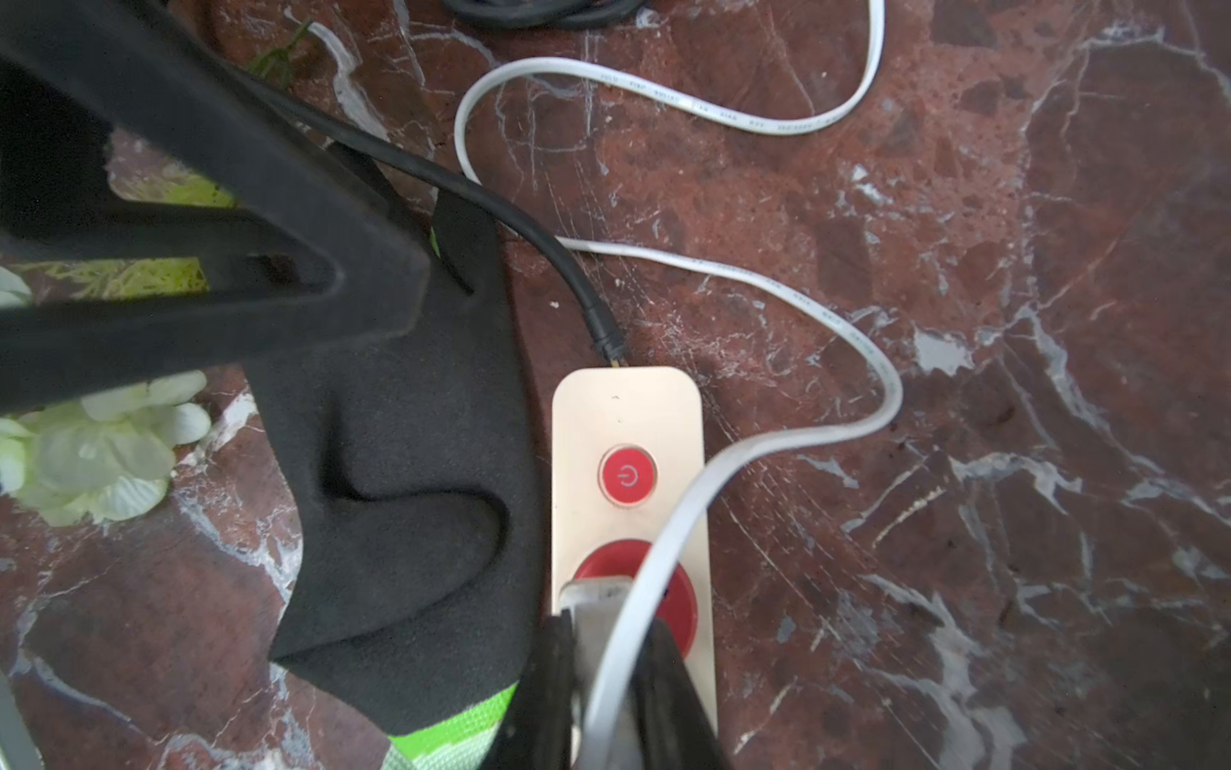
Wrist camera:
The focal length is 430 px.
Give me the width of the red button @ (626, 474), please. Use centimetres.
roughly 1.6 cm
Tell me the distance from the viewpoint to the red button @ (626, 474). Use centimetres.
roughly 12.7 cm
